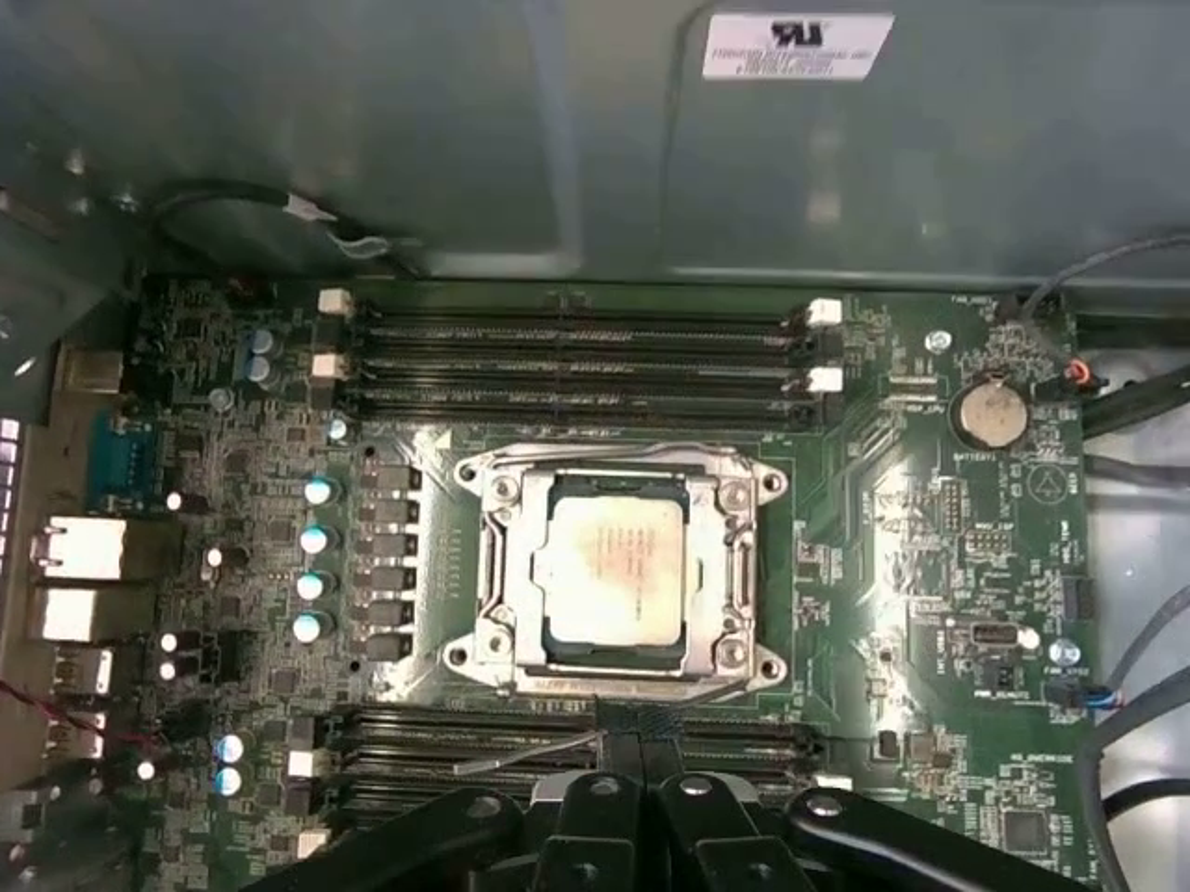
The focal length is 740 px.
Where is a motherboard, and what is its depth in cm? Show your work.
Pixel: (476, 515)
Opposite edges: (161, 585), (1085, 577)
Size in the image = sqrt((1085 - 161)^2 + (585 - 577)^2) = 924 px
Actual size ≈ 28.4 cm
Depth = focal length * actual size / size in the image = 740 * 28.4 / 924 = 22.7 cm
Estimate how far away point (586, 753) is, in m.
0.217
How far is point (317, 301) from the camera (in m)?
0.241
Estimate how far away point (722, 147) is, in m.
0.161
